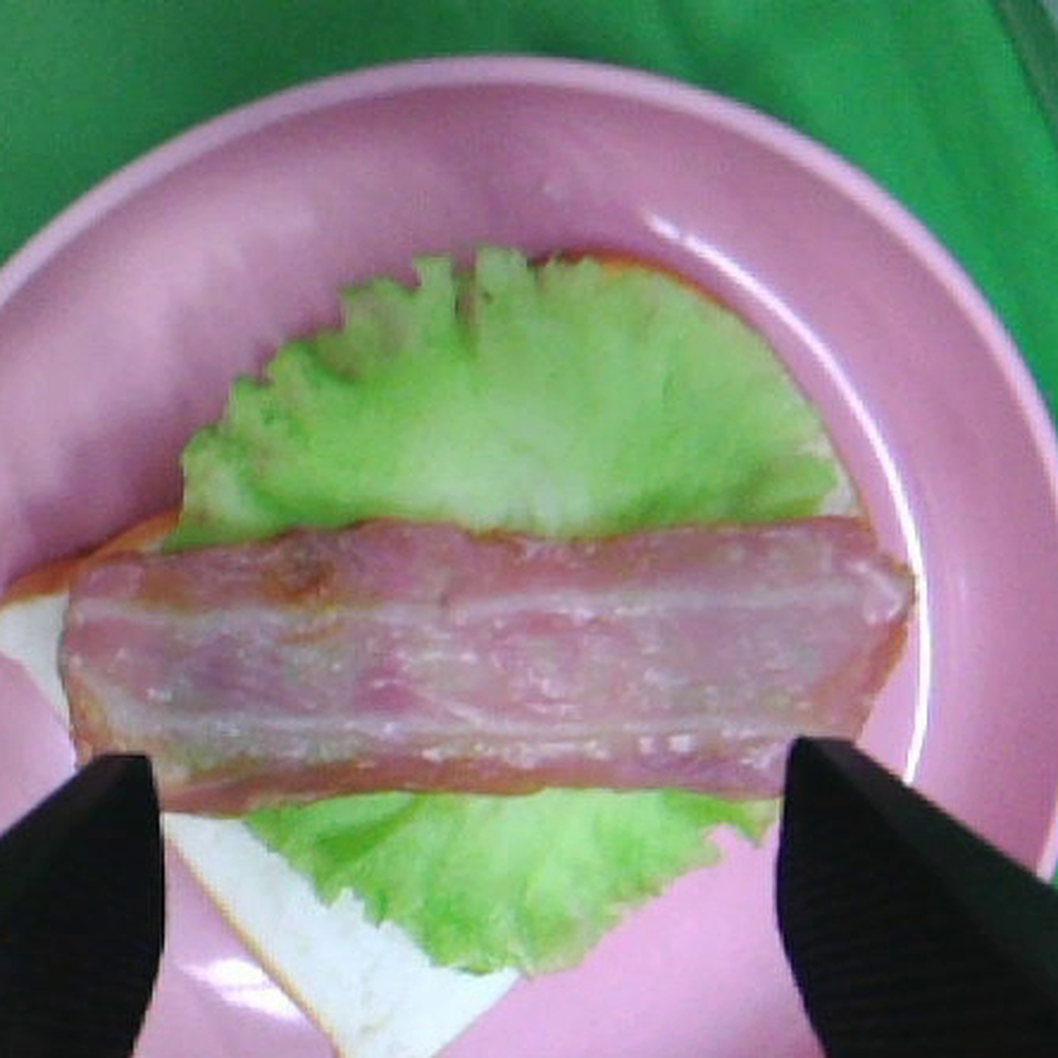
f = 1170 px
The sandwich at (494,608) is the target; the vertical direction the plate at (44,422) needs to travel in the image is down.
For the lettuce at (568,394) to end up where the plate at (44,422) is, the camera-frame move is 8.4 centimeters to the left, 0.4 centimeters down and 0.2 centimeters forward.
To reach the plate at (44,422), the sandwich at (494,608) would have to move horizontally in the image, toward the left.
